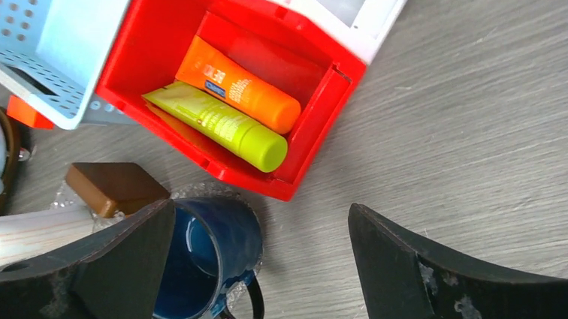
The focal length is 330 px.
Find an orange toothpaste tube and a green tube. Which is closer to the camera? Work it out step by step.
Orange toothpaste tube: at (209, 70), depth: about 28.4 cm
Green tube: at (225, 124), depth: about 24.2 cm
Compare the depths: 24.2 < 28.4
Closer: green tube
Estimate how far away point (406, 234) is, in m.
0.102
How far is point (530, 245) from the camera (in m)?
0.228
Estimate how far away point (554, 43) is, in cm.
22.0
